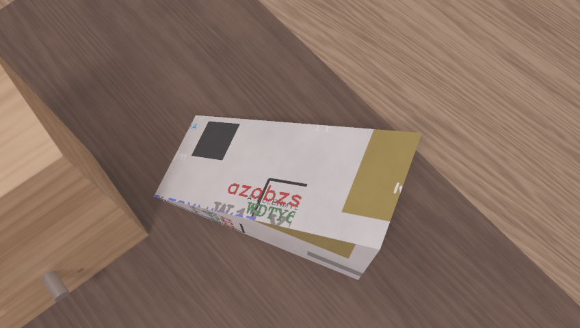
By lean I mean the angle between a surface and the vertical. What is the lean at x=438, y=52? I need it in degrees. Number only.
90

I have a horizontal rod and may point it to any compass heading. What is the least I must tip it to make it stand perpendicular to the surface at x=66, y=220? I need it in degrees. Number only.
0

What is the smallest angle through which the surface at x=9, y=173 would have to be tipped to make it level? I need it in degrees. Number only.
0

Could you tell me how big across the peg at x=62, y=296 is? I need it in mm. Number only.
9

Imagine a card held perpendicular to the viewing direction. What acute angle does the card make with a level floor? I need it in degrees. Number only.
20

